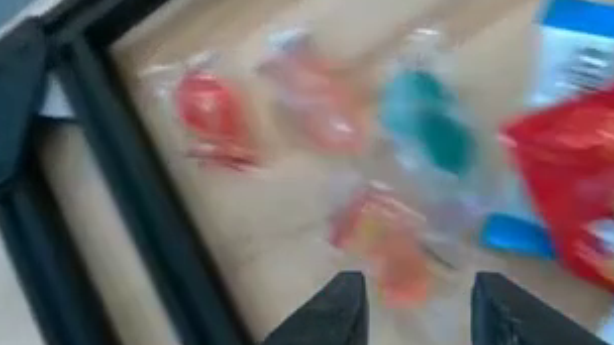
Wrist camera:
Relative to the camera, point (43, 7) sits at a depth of 331 millimeters.
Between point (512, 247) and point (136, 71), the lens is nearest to point (512, 247).
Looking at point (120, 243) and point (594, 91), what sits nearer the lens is point (594, 91).
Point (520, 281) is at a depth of 234 millimeters.
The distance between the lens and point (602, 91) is 222 millimeters.
